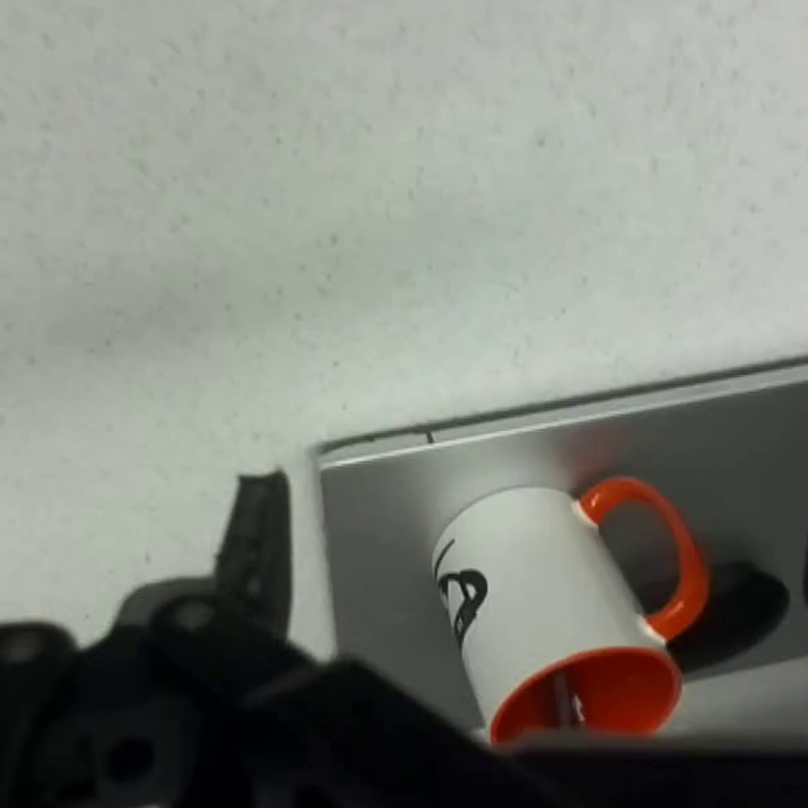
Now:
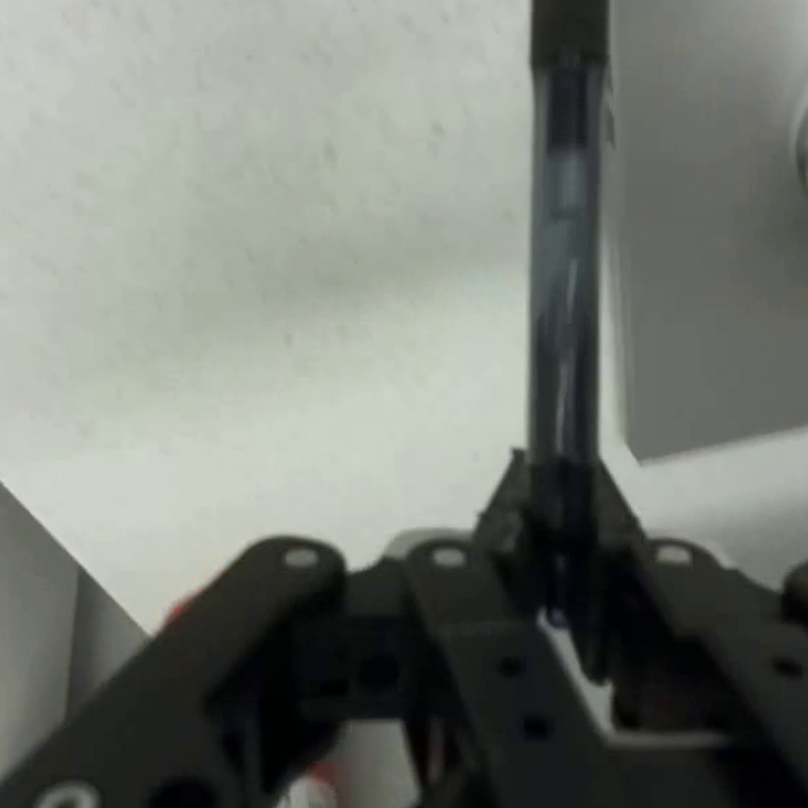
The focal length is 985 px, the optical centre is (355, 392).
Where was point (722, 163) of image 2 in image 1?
[398, 576]
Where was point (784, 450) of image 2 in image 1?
hidden
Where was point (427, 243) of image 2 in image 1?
hidden
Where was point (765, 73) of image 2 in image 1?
[417, 531]
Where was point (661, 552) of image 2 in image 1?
on the gripper
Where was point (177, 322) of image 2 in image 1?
hidden
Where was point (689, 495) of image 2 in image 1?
hidden
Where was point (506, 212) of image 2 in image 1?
hidden
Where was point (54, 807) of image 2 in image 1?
on the gripper
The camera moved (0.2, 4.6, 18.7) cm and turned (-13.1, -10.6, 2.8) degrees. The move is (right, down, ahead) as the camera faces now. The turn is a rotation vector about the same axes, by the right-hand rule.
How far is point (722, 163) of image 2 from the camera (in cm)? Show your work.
In image 1: (398, 576)
Lens distortion: small
Without the rotation = (398, 576) rotated by (13.1, 10.6, -2.8) degrees = (586, 343)
Shift in y = 343 - 163 = 180 px
Pixels from centre = 343 - 392 = -49 px
Depth = (focal length * move down - pixels from centre * move ahead) / shift = (985 * 4.6 - (-49) * 18.7) / 180 = (4531 - (-916.3)) / 180 = 5447.3 / 180 = 30.3 cm
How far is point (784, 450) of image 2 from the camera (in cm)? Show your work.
In image 1: hidden, so can't triangulate
Estimated depth ≈ 44.5 cm
